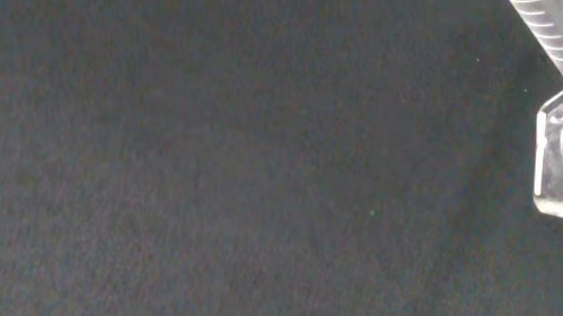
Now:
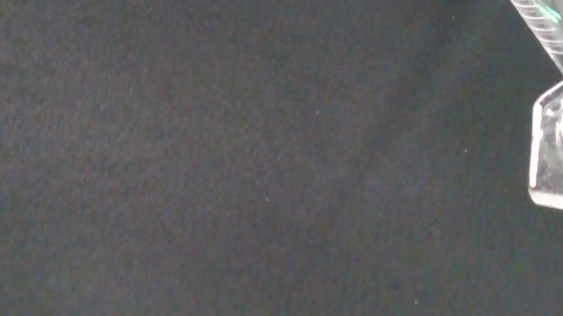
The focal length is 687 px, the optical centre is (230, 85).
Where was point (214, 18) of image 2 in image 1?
[241, 107]
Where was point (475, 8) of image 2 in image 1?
[550, 78]
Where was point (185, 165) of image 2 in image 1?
[220, 282]
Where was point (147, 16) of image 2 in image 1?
[167, 109]
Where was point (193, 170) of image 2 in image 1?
[230, 289]
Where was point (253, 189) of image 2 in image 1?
[304, 311]
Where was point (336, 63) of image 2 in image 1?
[388, 152]
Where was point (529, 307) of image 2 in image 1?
out of view
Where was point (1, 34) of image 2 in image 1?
[15, 138]
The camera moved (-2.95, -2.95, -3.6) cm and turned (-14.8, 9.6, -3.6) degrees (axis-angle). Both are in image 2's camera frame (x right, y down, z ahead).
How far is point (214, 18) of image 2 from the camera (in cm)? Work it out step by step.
Match in image 1: (241, 107)
Lens distortion: small
Without the rotation = (241, 107) rotated by (14.8, -9.6, 3.6) degrees = (128, -77)
Parallax in y = -77 - 18 = -95 px
Pixels from centre = -77 - 85 = -162 px
Depth = (focal length * move down - pixels from centre * move ahead) / parallax = (687 * (-2.95) - (-162) * (-3.6)) / (-95) = (-2026.65 - 583.2) / (-95) = -2609.85 / (-95) = 27.5 cm
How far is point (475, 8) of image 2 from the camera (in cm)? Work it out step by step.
Match in image 1: (550, 78)
Lens distortion: small
Without the rotation = (550, 78) rotated by (14.8, -9.6, 3.6) degrees = (432, -82)
Parallax in y = -82 - 8 = -90 px
Pixels from centre = -82 - 85 = -167 px
Depth = (focal length * move down - pixels from centre * move ahead) / parallax = (687 * (-2.95) - (-167) * (-3.6)) / (-90) = (-2026.65 - 601.2) / (-90) = -2627.85 / (-90) = 29.2 cm
